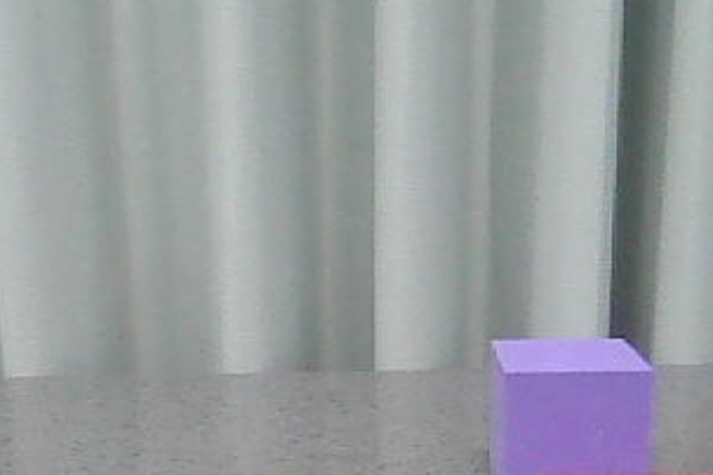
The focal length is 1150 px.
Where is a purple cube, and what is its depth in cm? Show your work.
Pixel: (570, 398)
Opposite edges: (490, 423), (650, 423)
Apparent size = 650 - 490 = 160 px
Actual size: about 6.6 cm
Depth = focal length * actual size / apparent size = 1150 * 6.6 / 160 = 47.4 cm
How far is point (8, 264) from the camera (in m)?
0.701
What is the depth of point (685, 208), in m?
0.705
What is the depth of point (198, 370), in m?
0.746
